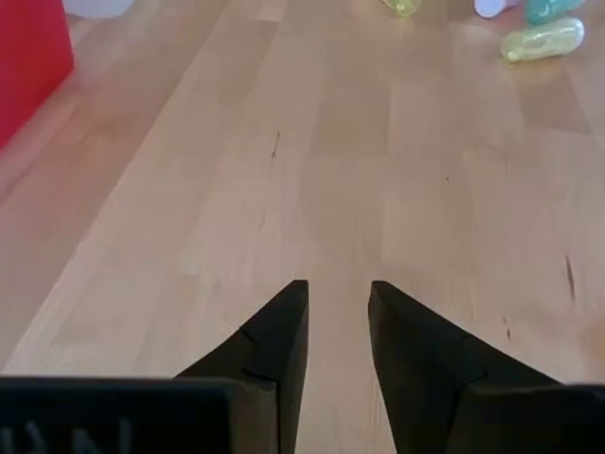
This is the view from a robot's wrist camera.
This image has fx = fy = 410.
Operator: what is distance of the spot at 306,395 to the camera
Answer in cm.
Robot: Around 15.1 centimeters
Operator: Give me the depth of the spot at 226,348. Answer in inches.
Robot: Around 2.7 inches
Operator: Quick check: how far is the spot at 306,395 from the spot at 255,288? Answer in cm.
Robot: Around 4.9 centimeters
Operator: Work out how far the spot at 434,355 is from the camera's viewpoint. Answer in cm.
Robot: Around 6.7 centimeters
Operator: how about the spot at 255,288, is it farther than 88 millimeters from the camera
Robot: Yes
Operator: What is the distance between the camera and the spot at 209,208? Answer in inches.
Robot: Around 7.9 inches
